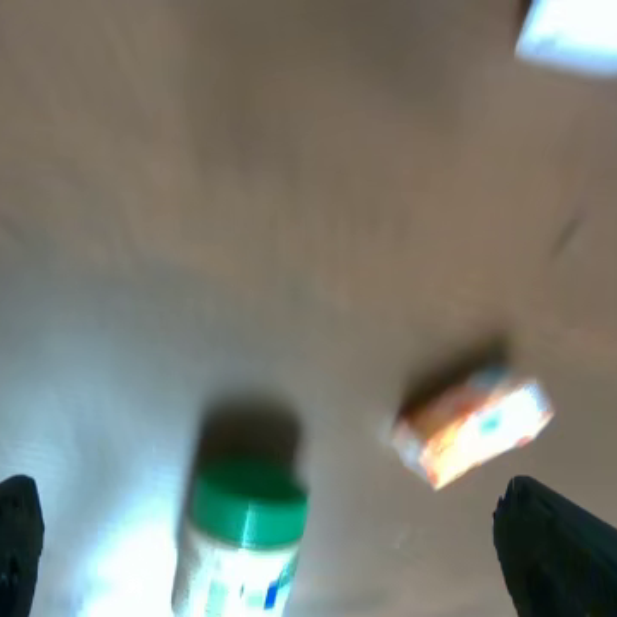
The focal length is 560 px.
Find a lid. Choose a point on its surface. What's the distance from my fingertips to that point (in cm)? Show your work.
Where the fingertips would meet: at (261, 506), depth ~ 9.5 cm
Lid: at (249, 503), depth ~ 30.1 cm
Ahead = object depth - fingertip depth = 30.1 - 9.5 = 20.6 cm
Right of the fingertips ~ -0.8 cm
Down from the fingertips ~ 7.1 cm
Distance = sqrt(ahead**2 + right**2 + down**2) = sqrt(20.6**2 + (-0.8)**2 + 7.1**2) = 21.8 cm
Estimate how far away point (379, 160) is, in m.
0.355
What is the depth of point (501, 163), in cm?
36.8
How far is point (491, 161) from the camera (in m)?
0.367
